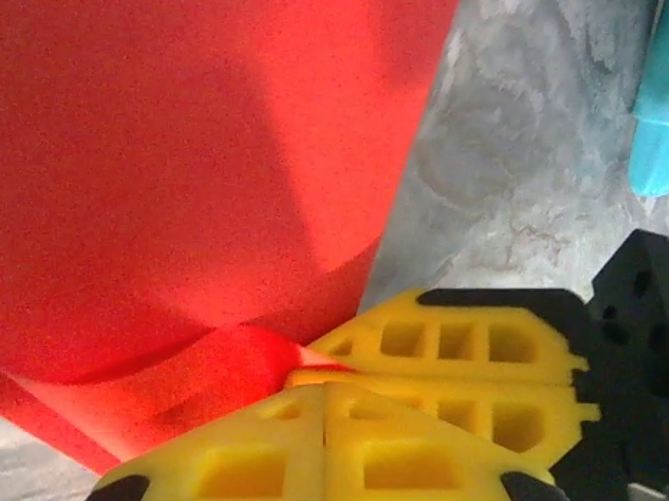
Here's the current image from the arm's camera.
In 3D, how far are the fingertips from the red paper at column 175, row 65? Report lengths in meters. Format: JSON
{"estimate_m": 0.063}
